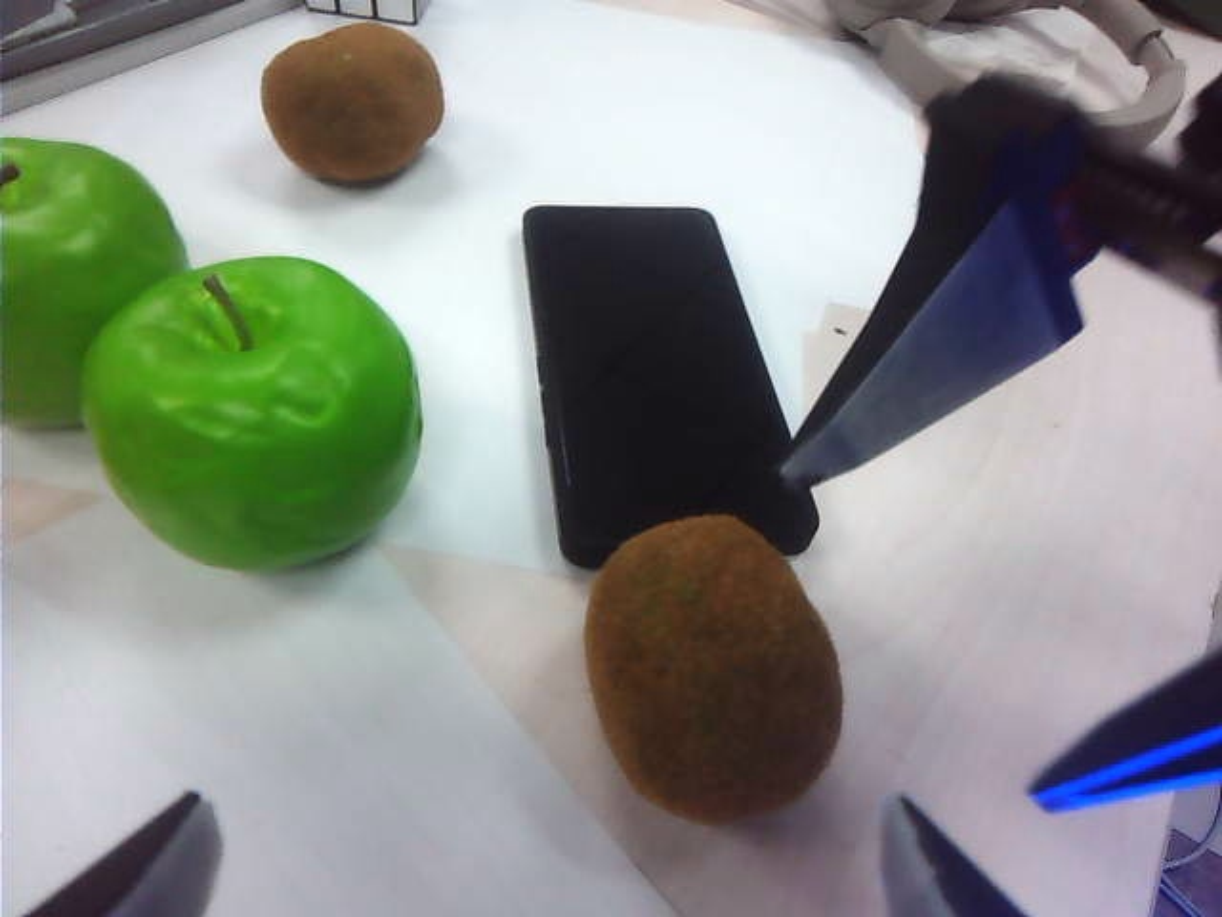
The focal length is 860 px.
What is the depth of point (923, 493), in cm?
29.1
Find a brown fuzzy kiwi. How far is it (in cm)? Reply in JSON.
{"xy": [711, 654], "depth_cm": 18.4}
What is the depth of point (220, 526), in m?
0.202
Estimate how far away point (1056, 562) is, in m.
0.279
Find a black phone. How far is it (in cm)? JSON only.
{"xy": [663, 421], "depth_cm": 28.2}
